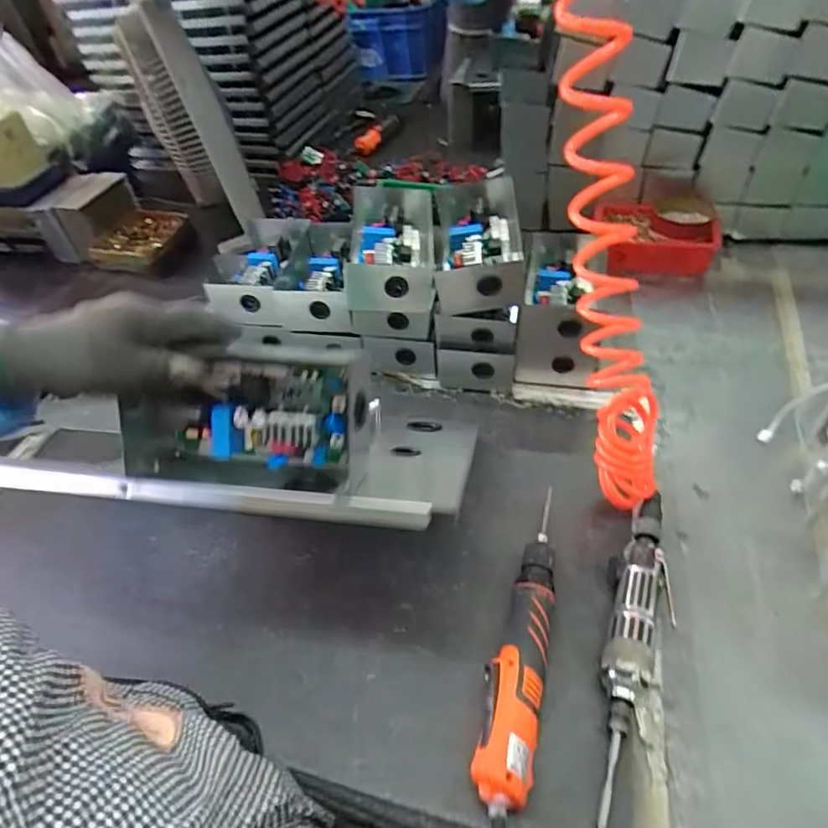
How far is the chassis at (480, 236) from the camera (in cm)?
70.7
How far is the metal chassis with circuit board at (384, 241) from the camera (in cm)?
72.0
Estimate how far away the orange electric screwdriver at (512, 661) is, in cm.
50.6
